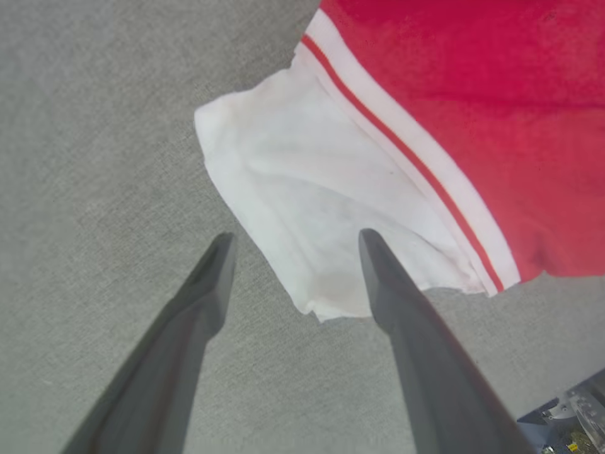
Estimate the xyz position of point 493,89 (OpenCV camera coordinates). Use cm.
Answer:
(8.8, -6.3, 13.6)

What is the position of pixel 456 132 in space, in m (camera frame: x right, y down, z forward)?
(0.071, -0.044, 0.139)

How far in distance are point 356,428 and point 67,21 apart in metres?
0.280

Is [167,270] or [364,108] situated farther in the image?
[167,270]

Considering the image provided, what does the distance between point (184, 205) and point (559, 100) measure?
0.189 metres

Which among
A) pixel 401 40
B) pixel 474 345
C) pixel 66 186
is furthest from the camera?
pixel 474 345

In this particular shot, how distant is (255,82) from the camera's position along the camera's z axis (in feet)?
0.470

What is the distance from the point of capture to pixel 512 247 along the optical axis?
148mm

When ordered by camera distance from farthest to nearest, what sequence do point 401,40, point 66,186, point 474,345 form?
point 474,345
point 66,186
point 401,40

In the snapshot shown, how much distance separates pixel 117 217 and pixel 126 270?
30 millimetres

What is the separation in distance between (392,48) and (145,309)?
7.27 inches

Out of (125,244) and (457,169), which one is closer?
(457,169)

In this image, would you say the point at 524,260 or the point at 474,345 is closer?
the point at 524,260

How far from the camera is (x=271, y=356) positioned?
0.597 feet

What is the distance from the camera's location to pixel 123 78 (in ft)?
0.479

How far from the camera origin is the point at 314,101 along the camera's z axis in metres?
0.144

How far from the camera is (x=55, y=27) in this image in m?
0.144

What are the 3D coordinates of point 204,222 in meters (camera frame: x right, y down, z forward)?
(-0.050, -0.003, 0.161)

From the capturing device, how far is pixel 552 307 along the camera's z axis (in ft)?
0.573

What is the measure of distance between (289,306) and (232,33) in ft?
0.455

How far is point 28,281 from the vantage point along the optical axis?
177mm

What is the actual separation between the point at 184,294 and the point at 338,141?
0.329ft

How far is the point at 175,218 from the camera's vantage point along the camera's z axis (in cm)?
16.1
